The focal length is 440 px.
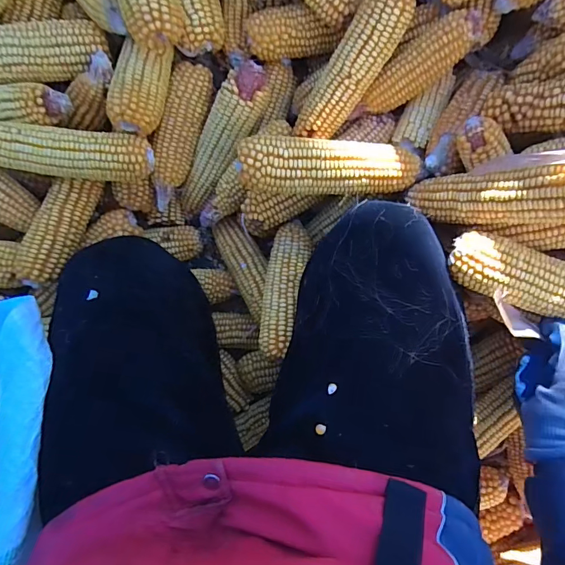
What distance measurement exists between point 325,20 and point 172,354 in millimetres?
383

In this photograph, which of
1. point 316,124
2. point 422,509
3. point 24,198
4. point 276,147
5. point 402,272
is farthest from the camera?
point 24,198

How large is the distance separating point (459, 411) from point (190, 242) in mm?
397

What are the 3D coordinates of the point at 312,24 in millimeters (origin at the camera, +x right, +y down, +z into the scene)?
(35, -282, 502)

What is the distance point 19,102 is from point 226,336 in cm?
33.9

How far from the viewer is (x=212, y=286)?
0.59 m

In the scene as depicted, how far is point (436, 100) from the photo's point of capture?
49.1 centimetres

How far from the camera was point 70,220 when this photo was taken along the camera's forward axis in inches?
20.84

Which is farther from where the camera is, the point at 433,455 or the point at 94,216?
the point at 94,216

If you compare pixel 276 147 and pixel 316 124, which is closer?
pixel 276 147

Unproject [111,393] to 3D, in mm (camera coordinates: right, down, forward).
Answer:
(-159, 105, 425)

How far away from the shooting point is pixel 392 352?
1.201 feet

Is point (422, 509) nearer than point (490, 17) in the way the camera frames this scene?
Yes

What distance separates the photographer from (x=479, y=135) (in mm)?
416

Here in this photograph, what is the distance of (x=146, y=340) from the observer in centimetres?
44.7

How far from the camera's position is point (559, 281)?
0.39m

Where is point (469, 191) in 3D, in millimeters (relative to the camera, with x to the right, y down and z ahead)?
(181, -87, 413)

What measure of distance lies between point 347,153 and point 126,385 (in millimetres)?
313

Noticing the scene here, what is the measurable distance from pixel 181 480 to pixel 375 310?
0.22m

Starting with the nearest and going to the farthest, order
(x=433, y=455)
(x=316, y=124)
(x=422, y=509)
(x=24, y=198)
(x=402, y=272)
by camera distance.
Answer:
(x=422, y=509)
(x=433, y=455)
(x=402, y=272)
(x=316, y=124)
(x=24, y=198)

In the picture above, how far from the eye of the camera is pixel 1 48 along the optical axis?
0.50m

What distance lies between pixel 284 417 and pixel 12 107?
42.9 cm

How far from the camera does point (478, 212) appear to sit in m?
0.41
